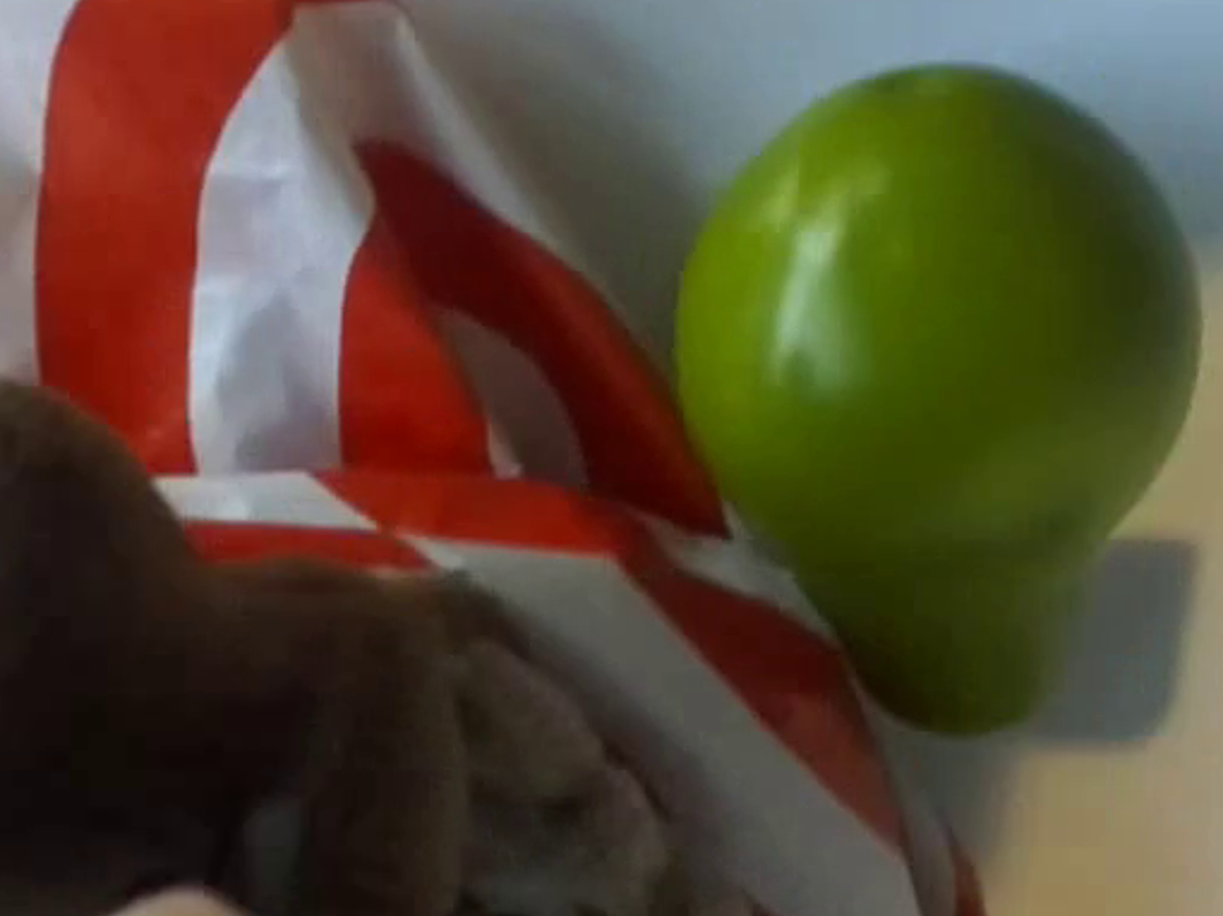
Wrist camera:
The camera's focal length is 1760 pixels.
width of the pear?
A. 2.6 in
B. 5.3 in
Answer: A
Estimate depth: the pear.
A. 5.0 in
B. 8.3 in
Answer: B
